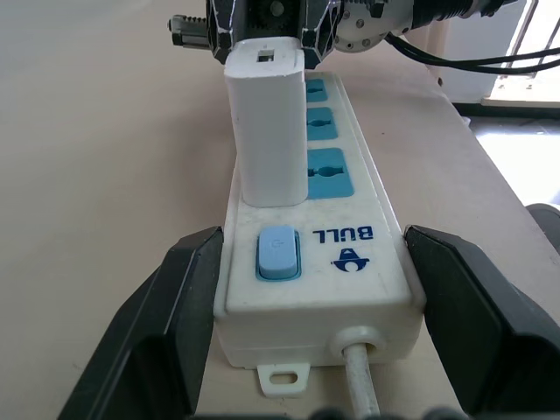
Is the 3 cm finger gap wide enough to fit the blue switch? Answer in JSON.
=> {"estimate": true}
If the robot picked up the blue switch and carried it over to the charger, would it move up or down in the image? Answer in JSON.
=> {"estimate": "up"}
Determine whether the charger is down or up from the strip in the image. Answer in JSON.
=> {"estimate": "up"}
